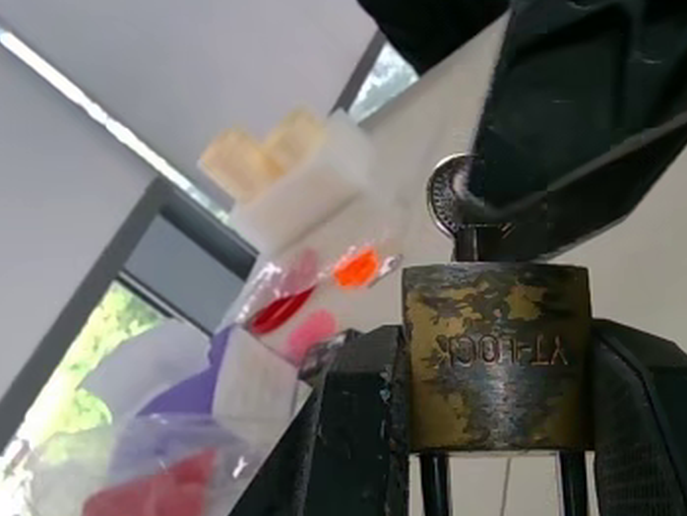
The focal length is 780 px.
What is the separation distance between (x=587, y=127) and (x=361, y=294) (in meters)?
0.457

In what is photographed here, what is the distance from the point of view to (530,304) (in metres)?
0.094

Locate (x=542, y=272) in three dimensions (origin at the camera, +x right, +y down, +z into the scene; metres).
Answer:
(0.024, 0.002, 0.094)

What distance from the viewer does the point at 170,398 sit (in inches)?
17.81

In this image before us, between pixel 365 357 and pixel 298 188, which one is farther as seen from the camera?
pixel 298 188

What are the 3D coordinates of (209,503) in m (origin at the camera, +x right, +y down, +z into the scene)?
(-0.061, 0.114, 0.362)

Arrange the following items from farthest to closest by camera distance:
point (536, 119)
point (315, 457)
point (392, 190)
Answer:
point (392, 190)
point (536, 119)
point (315, 457)

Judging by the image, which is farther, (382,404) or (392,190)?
(392,190)

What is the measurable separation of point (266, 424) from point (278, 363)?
83 mm

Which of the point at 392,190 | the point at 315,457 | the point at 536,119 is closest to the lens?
the point at 315,457

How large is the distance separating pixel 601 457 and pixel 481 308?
2.3cm

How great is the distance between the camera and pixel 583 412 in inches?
3.59

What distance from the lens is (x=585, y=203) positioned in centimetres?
10.3

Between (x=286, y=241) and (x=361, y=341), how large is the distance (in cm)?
65.4

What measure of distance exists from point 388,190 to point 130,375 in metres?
0.283

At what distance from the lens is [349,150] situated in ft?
2.294

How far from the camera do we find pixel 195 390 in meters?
0.458

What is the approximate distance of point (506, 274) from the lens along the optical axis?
9.5cm

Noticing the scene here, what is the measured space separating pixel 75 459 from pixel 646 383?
38.5 centimetres

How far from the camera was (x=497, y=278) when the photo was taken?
3.73 inches

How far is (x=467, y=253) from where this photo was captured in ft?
0.356

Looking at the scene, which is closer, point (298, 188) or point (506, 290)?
point (506, 290)

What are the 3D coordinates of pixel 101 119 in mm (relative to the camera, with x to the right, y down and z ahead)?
(-308, -177, 1036)
